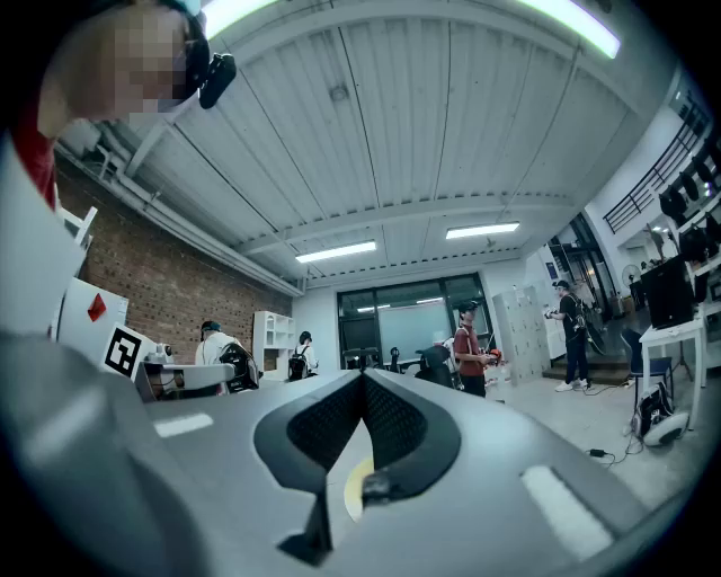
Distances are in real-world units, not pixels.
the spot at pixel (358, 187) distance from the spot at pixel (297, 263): 206.9 centimeters.
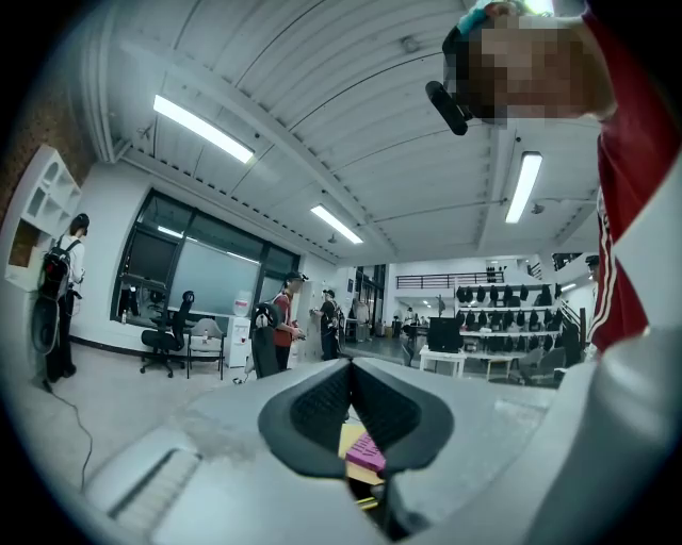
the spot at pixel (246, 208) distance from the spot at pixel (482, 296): 451.3 centimeters.
